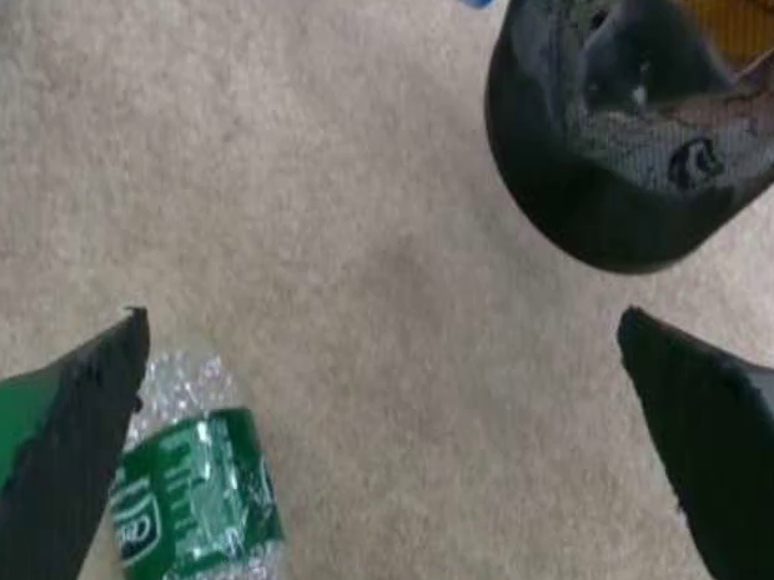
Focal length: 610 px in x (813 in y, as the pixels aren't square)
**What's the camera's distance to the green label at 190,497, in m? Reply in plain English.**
The distance from the camera to the green label at 190,497 is 0.285 m.

